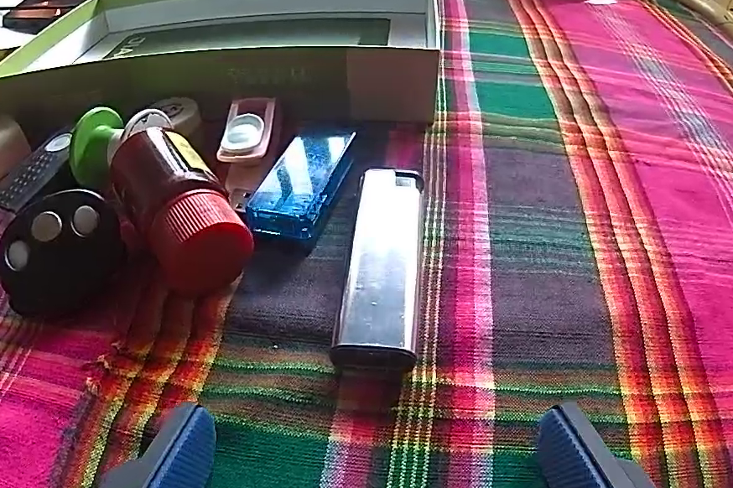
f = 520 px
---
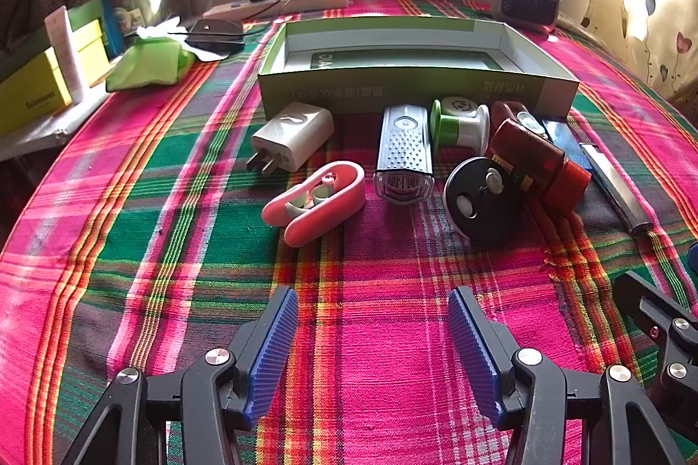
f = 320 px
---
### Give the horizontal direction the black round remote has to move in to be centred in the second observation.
Left.

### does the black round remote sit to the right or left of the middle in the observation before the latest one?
Left.

